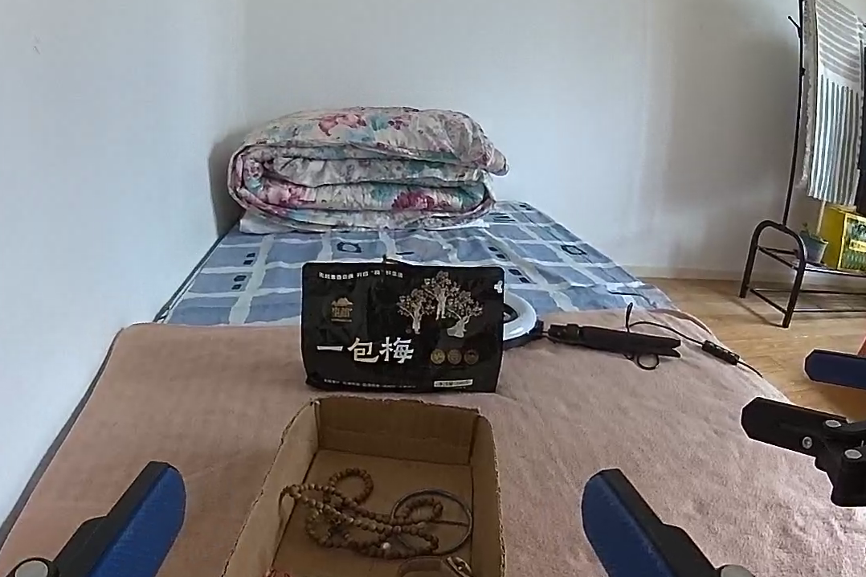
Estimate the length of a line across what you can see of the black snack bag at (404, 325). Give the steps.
Real size ~ 23.4 cm
Endpoints: (301, 324), (502, 327)
Size in the image = sqrt((502 - 301)**2 + (327 - 324)**2) = 201 px
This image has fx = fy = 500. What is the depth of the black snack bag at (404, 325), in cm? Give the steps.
Distance from the camera = focal length * real size / size in the image = 500 * 23.4 / 201 = 58.2 cm
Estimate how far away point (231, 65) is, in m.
1.319
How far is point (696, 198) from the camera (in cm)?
183.5
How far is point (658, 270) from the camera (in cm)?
198.2
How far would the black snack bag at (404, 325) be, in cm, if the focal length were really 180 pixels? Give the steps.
Distance from the camera = focal length * real size / size in the image = 180 * 23.4 / 201 = 21.0 cm
